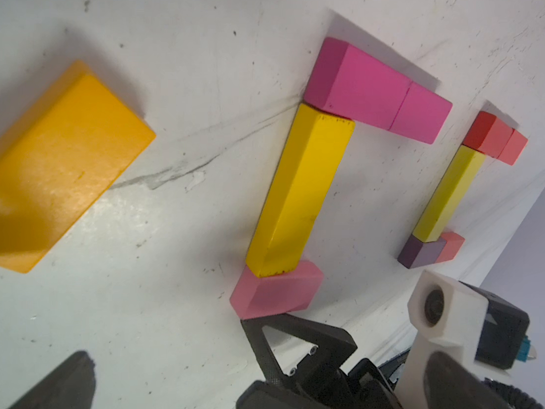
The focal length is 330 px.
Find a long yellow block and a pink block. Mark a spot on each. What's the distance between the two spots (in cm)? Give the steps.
Long yellow block: pixel (302, 190), depth ≈ 17.0 cm
Pink block: pixel (276, 290), depth ≈ 19.7 cm
Difference in the image plane ≈ 5.7 cm
Depth difference = 19.7 - 17.0 = 2.7 cm
Straight-line distance = √(difference in the image plane² + depth difference²) = √(5.7² + 2.7²) = 6.3 cm
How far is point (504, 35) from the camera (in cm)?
24.4
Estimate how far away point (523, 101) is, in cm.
33.0
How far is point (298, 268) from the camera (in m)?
0.208
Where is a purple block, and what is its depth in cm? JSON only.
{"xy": [420, 254], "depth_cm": 31.8}
